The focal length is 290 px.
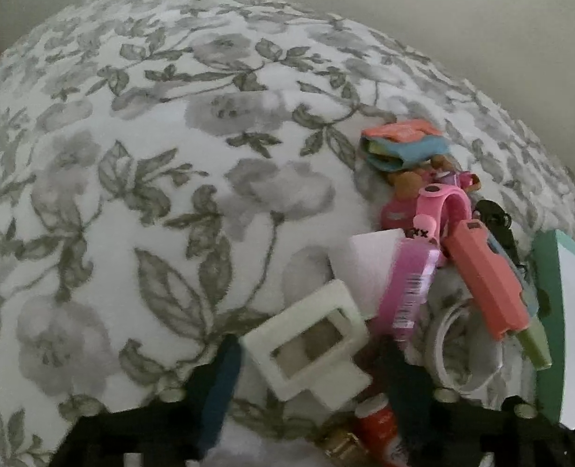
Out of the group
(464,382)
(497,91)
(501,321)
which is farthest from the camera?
(497,91)

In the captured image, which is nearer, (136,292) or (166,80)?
(136,292)

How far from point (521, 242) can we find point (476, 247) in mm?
138

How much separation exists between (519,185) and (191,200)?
0.314 metres

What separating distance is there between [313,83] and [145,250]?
19.8cm

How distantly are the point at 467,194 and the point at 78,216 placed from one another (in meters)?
0.292

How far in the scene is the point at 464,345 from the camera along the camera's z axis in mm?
154

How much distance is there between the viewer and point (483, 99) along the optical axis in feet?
1.024

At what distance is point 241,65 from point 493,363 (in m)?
0.303

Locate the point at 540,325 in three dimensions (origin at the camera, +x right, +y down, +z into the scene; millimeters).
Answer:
(155, 51, 119)

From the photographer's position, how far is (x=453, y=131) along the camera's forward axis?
0.249 metres

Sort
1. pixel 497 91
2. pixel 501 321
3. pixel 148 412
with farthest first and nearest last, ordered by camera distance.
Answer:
pixel 497 91
pixel 501 321
pixel 148 412

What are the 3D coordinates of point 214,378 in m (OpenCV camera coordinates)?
(-0.025, 0.047, 0.084)

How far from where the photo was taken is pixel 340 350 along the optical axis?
4.89 inches

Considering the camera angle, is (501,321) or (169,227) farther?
(169,227)

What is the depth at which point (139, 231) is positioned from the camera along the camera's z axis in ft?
0.495

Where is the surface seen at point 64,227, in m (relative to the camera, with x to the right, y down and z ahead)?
(-0.142, -0.009, 0.143)

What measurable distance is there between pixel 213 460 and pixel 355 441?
0.233 feet

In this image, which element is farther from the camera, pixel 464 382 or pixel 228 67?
pixel 228 67

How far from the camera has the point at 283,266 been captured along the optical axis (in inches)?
6.18

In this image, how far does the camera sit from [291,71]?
0.789ft

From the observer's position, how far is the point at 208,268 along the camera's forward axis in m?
0.149

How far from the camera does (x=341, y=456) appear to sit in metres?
0.101
